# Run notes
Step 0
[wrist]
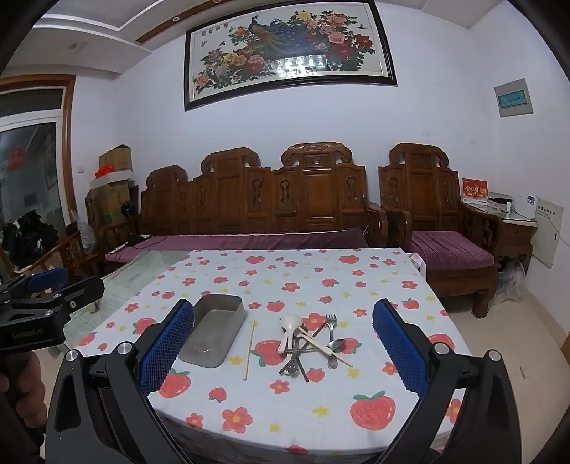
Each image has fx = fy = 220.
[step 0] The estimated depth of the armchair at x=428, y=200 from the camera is 1.4 m.
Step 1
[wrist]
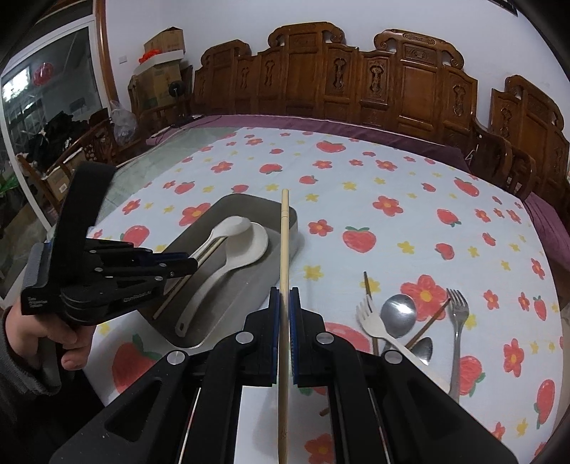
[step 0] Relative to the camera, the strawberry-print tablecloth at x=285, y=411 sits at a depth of 0.3 m.
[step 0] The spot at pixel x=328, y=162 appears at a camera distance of 1.5 m.
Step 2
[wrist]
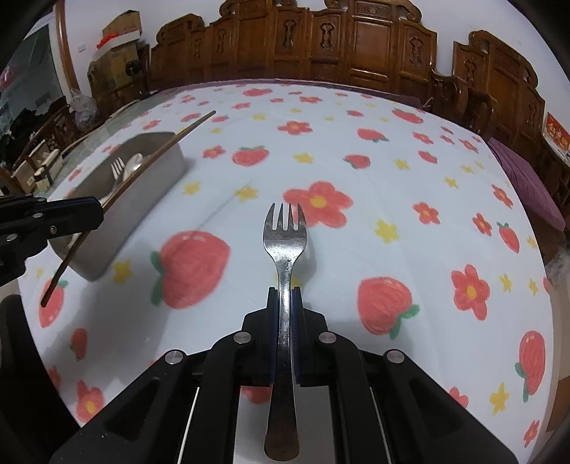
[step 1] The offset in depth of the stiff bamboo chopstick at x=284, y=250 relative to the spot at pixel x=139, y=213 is -0.3 m.
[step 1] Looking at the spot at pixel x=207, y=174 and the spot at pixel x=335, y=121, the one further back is the spot at pixel x=335, y=121.
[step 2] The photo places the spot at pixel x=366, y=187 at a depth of 0.2 m.
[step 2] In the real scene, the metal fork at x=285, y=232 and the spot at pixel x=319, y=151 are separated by 0.2 m, point to point.
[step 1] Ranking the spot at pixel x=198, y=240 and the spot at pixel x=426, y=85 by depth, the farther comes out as the spot at pixel x=426, y=85.
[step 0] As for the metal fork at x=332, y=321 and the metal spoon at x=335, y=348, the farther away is the metal fork.
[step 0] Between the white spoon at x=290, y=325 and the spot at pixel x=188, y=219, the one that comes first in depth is the white spoon at x=290, y=325.
